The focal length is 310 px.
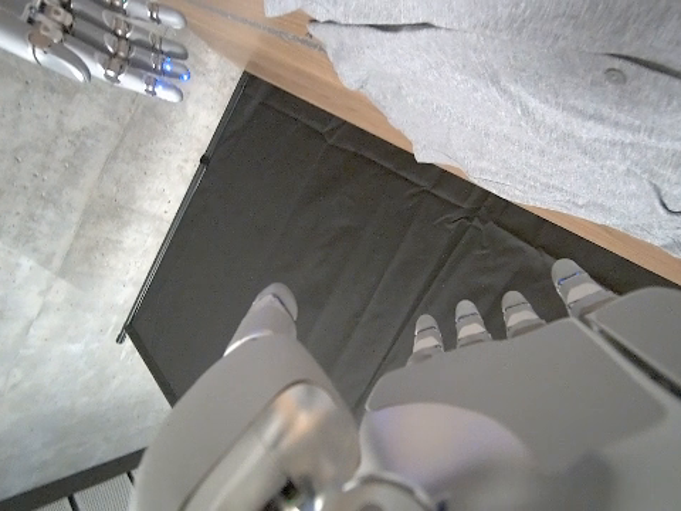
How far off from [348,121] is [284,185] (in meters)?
0.214

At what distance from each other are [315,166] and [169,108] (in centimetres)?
45.7

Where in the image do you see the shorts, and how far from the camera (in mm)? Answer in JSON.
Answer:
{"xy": [590, 98], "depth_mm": 201}

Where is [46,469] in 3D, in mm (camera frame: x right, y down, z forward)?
(-1110, 754, 1322)

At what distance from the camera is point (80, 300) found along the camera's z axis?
106.1 cm

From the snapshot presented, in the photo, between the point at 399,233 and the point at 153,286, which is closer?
the point at 399,233

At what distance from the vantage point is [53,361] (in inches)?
43.84

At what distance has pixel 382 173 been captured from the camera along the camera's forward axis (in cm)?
68.3

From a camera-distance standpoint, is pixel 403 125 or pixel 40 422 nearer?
pixel 403 125

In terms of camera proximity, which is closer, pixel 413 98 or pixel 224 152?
pixel 413 98

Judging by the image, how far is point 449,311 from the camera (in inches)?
21.66

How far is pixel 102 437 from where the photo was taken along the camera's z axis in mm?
1403

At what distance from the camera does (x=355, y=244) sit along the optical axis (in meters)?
0.680

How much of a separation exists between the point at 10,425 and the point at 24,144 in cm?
88.1

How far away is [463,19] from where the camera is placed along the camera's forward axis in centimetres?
22.8

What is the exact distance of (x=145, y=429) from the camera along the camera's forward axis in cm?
152.1

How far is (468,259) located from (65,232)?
41.14 inches

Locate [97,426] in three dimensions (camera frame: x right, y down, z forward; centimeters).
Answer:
(-95.2, 62.7, 135.3)
